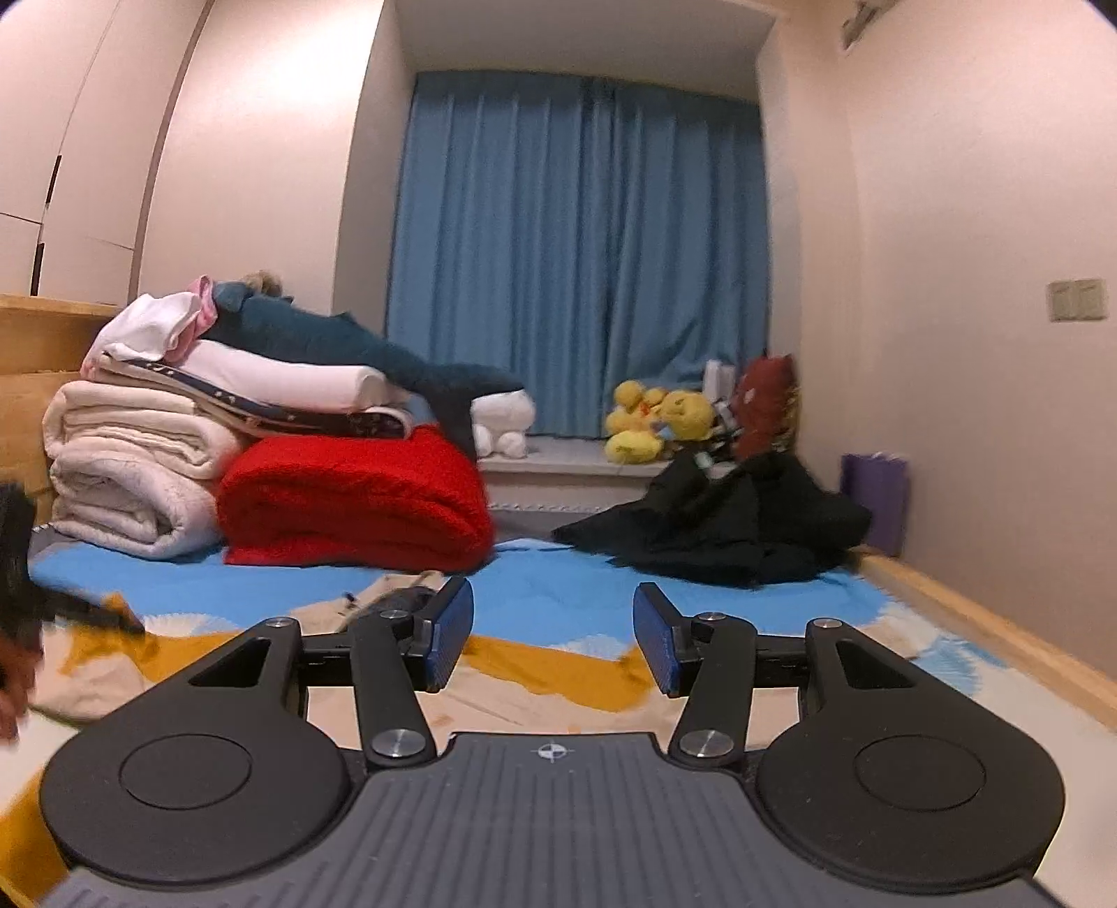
Would a 4.9 inches slot accommodate the red blanket near (300, 499) widthwise? Return a boolean. False
How far back from the lens is the red blanket near (300, 499), in inches? Roughly 35.8 inches.
